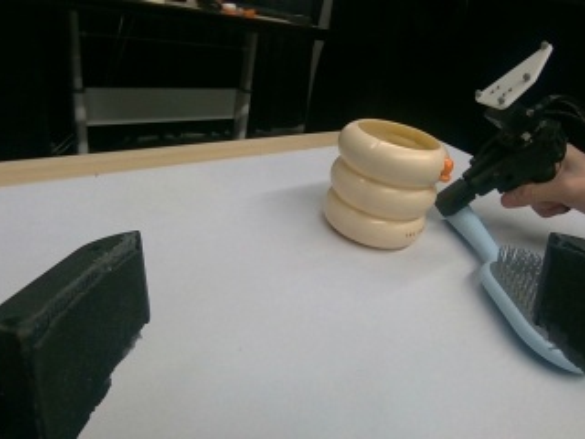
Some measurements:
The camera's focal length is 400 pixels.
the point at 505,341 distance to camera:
29.7 cm
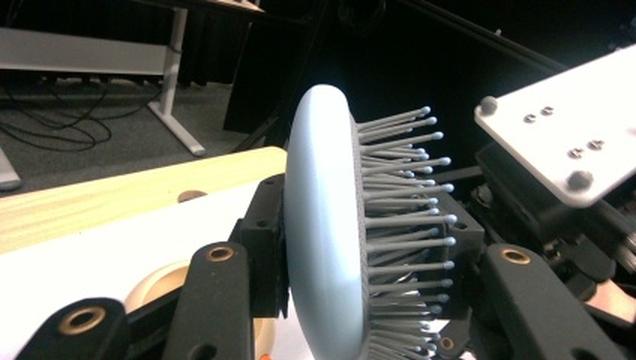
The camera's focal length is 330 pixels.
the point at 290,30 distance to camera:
139.1 cm
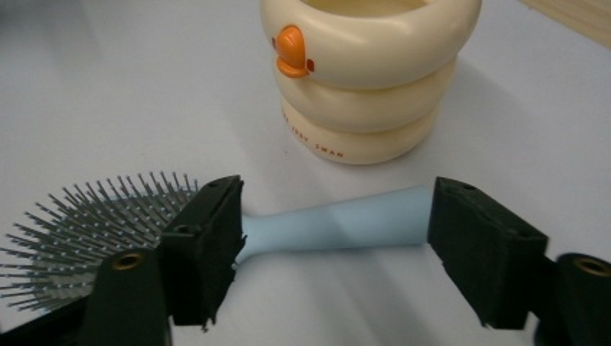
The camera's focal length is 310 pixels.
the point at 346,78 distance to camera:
13.5 cm
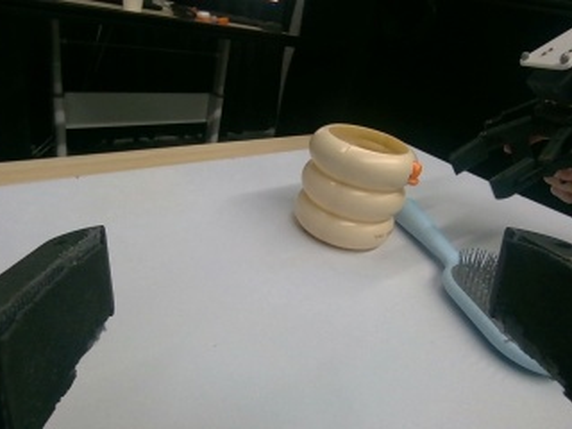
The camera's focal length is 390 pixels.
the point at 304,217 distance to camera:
38.1 cm
